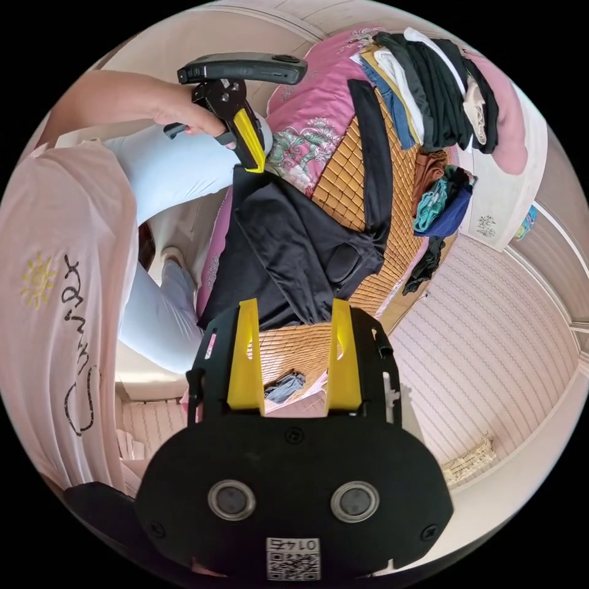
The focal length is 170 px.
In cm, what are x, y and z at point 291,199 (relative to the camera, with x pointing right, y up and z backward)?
(-0.2, 20.4, -32.1)

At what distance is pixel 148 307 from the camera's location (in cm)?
33.0

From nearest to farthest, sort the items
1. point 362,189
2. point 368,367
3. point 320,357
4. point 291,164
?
point 368,367, point 291,164, point 362,189, point 320,357

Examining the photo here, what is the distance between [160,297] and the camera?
0.381 metres

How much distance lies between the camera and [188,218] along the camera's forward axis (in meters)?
0.641

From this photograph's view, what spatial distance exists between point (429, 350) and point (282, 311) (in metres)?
1.960

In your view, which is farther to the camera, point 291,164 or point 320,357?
point 320,357

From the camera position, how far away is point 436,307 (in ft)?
4.931

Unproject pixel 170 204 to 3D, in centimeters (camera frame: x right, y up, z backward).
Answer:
(-25.0, 19.4, -27.1)

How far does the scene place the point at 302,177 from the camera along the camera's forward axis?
0.304m

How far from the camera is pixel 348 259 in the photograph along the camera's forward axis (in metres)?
0.492

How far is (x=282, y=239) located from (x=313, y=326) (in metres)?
0.382

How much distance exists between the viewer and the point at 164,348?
369mm

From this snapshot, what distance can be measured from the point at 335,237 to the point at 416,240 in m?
0.655

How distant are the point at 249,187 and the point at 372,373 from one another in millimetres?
367

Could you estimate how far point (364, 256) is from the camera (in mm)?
538

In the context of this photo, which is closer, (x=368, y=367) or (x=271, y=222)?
(x=368, y=367)

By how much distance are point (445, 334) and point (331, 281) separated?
1819 mm

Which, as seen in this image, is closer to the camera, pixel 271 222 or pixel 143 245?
pixel 271 222

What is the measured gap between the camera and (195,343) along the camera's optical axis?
469mm

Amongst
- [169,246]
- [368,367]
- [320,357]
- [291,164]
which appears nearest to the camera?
[368,367]

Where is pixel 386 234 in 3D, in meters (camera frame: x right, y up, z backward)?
(0.327, 0.227, -0.526)

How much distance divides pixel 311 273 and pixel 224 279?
22.8 centimetres
